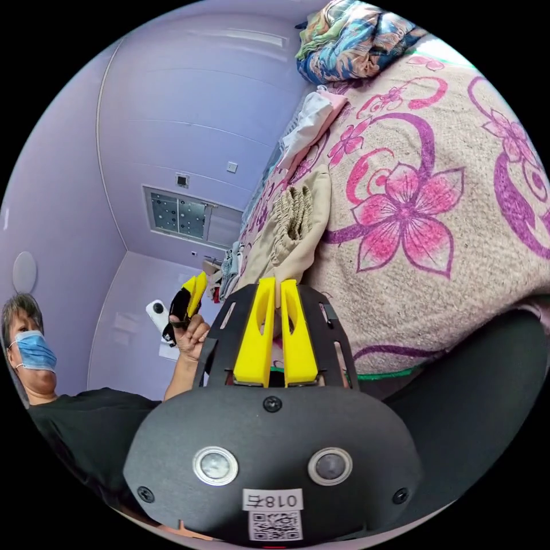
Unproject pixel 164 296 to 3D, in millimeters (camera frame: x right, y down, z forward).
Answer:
(-1845, 255, 2271)

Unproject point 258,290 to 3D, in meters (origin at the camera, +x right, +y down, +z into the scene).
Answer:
(-0.012, 0.006, 0.106)

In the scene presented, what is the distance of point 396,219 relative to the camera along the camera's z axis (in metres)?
0.112

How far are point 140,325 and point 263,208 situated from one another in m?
2.589

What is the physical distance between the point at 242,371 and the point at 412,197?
0.175 meters

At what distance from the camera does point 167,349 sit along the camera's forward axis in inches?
77.81

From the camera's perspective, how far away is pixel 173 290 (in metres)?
2.397

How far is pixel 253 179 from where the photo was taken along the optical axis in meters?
1.341

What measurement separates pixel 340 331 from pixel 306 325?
18 mm

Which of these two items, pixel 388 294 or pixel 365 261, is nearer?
pixel 388 294

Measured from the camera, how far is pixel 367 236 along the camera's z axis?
0.138m

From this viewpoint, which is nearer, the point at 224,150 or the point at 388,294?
the point at 388,294

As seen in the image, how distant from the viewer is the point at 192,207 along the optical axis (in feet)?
5.282

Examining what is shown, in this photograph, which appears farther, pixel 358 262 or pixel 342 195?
pixel 342 195

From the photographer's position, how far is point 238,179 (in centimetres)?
134.4

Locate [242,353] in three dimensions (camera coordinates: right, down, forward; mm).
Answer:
(-15, 33, 67)

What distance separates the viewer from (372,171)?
0.143m

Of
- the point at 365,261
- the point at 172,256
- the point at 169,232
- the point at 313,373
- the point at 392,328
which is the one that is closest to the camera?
the point at 313,373

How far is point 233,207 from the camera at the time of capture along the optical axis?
1.644 meters

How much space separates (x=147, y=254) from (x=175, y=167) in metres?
1.895

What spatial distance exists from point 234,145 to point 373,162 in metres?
1.420

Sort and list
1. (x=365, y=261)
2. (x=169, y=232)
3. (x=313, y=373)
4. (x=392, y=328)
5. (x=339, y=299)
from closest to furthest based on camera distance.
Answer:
(x=313, y=373) → (x=392, y=328) → (x=365, y=261) → (x=339, y=299) → (x=169, y=232)

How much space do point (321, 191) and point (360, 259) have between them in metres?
0.132
